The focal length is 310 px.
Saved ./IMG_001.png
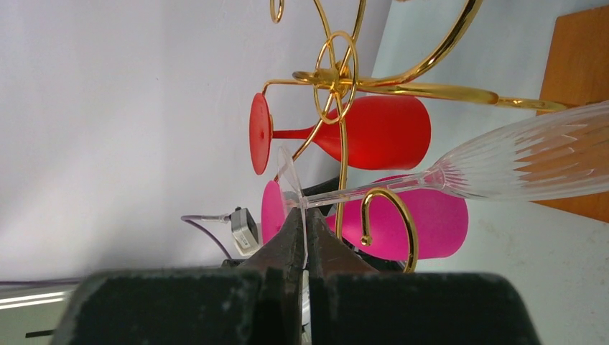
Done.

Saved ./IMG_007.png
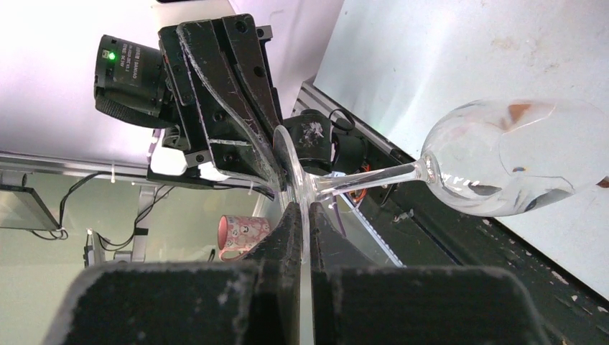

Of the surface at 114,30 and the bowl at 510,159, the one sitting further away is the surface at 114,30.
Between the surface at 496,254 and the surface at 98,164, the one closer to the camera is the surface at 496,254.
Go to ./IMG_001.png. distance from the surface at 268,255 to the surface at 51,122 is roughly 692 millimeters
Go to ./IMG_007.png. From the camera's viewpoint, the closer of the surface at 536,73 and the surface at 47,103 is the surface at 536,73.
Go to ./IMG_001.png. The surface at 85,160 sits 629 millimeters from the camera.
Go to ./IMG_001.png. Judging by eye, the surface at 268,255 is 85 millimeters from the camera.
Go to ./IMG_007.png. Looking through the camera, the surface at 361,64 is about 563 millimeters away.
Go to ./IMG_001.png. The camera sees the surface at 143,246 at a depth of 772 millimeters.
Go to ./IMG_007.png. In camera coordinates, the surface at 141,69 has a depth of 256 millimeters.
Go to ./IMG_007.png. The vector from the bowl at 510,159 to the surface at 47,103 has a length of 744 millimeters.
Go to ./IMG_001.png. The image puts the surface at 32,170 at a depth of 606 millimeters.
